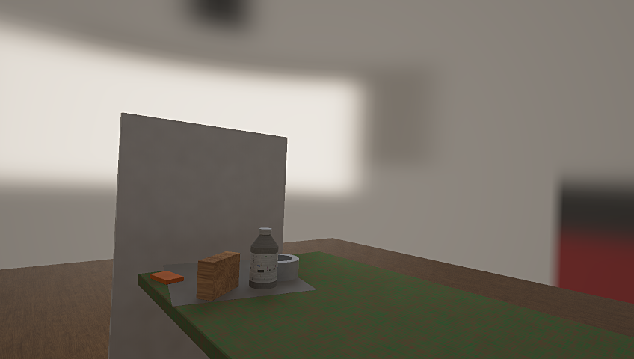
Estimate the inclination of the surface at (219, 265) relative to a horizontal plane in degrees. 89
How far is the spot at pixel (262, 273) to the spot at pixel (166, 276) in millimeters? 242
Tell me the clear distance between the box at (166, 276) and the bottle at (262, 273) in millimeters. 162
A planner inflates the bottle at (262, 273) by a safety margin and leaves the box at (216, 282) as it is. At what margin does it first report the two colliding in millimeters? 24
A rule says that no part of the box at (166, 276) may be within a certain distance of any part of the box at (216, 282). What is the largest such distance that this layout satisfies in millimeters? 103
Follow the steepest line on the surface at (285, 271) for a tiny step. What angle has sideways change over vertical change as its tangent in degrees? 0
